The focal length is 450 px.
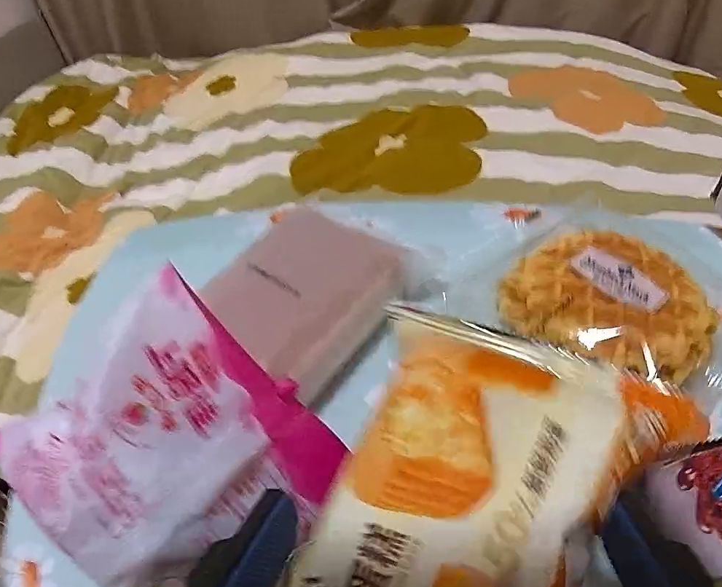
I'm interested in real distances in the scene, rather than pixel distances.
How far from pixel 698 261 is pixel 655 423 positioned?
0.421 ft

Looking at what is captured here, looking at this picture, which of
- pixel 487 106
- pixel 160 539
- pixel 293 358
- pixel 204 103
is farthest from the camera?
pixel 204 103

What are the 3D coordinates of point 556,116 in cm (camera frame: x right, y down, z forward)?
(28.5, -28.9, 61.1)

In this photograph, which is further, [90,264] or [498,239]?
[90,264]

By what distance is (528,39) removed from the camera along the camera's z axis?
0.811m

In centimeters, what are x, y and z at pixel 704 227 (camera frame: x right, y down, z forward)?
(17.9, -4.5, 18.6)

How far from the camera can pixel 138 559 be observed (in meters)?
0.096

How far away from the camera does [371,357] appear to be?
0.163 m

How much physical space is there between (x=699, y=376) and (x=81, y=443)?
212 mm

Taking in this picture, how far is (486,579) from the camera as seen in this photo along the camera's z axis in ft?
0.245

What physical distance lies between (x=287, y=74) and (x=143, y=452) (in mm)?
860

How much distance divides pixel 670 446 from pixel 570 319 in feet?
0.202

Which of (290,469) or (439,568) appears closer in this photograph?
(439,568)

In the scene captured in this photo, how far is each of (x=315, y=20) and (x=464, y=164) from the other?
849 millimetres

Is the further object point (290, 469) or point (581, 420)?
point (290, 469)

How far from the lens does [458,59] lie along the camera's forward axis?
775 millimetres

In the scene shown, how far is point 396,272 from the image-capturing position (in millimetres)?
175

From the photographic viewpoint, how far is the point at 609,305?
5.65 inches

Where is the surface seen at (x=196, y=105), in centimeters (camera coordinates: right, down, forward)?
(-33.7, -38.0, 79.5)

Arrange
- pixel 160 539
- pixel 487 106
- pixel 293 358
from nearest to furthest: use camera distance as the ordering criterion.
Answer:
1. pixel 160 539
2. pixel 293 358
3. pixel 487 106

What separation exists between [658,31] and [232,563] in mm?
1416

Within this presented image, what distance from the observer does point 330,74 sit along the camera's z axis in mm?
785

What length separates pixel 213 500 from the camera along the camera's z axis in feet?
0.357
